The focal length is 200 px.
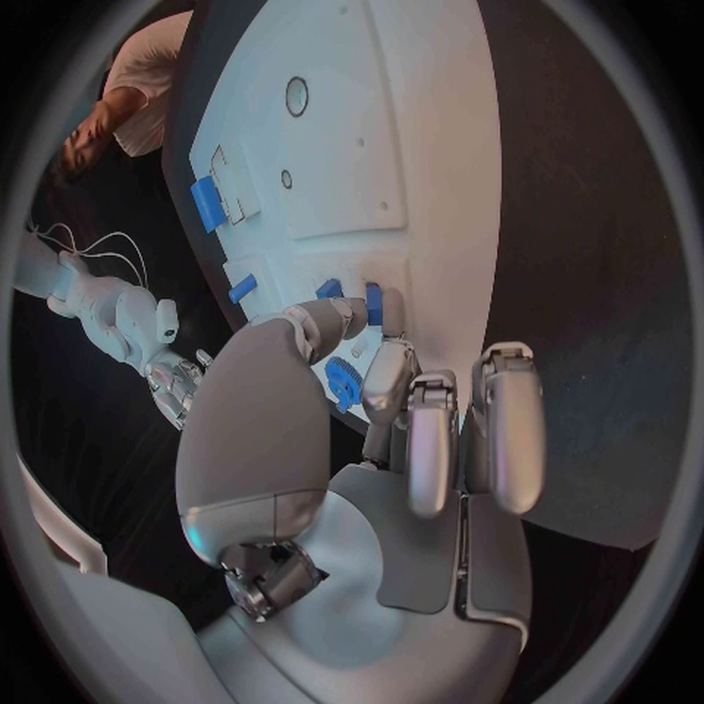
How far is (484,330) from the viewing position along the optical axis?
11.1 cm

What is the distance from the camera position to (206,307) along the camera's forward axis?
65.4 centimetres

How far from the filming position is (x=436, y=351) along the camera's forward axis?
0.142m

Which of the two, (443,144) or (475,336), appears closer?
(443,144)

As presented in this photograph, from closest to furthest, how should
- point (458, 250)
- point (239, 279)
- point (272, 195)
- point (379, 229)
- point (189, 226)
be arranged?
point (458, 250) → point (379, 229) → point (272, 195) → point (239, 279) → point (189, 226)

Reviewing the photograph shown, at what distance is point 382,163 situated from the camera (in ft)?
0.280

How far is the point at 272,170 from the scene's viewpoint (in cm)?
12.7

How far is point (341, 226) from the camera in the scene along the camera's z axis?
122mm

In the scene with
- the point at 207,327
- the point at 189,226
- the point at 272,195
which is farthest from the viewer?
the point at 207,327

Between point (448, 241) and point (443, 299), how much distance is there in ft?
0.103

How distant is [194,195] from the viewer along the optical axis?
7.13 inches

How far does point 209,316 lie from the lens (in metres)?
0.682

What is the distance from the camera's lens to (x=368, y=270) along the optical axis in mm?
130

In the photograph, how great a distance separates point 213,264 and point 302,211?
0.420m

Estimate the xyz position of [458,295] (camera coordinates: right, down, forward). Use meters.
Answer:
(0.065, -0.028, 0.109)

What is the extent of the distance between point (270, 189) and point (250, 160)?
0.037 meters

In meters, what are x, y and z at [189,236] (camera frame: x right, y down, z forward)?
(-0.500, -0.284, 0.442)

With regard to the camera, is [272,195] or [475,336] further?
[272,195]

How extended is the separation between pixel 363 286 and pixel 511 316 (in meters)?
0.101

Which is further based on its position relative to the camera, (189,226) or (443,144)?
(189,226)

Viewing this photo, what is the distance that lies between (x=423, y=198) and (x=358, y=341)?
0.382ft

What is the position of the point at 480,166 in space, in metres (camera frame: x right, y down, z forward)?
(0.059, -0.069, 0.064)

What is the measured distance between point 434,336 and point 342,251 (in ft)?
0.280
